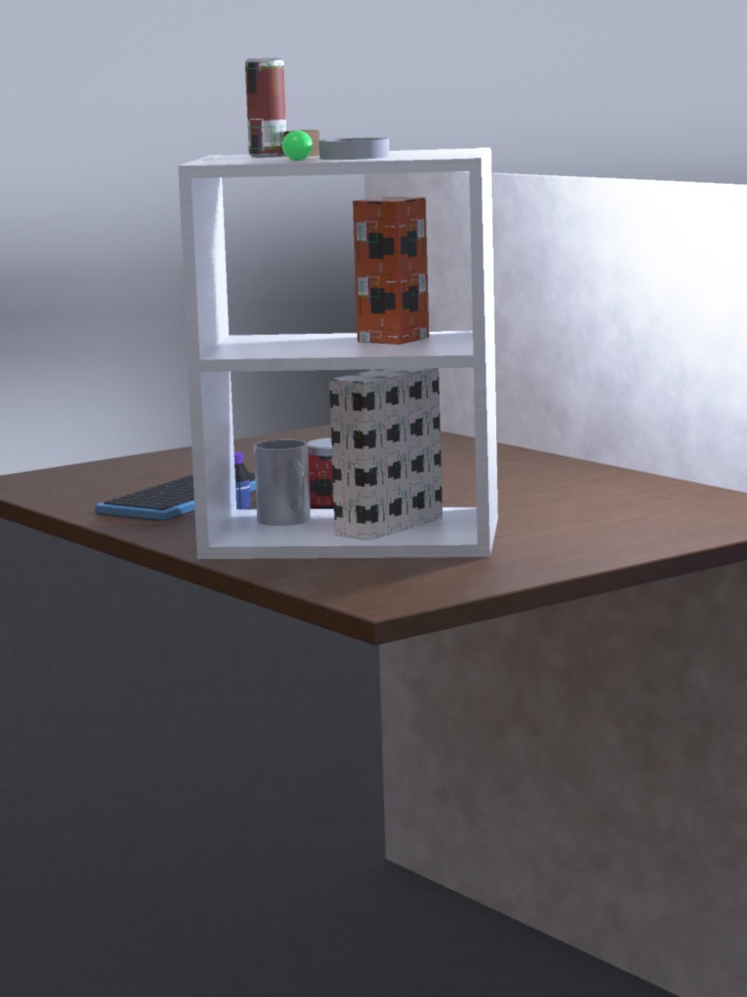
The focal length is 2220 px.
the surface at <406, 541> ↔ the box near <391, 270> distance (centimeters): 37
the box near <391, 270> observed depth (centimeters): 305
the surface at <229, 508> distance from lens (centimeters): 320
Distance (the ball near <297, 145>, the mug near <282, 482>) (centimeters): 49
